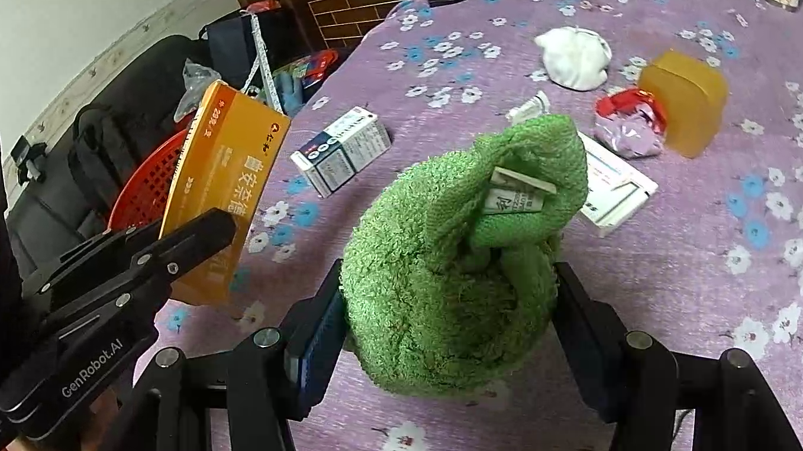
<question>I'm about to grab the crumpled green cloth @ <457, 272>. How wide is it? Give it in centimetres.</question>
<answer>6.1 centimetres</answer>
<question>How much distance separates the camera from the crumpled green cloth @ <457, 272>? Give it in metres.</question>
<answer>0.093 metres</answer>
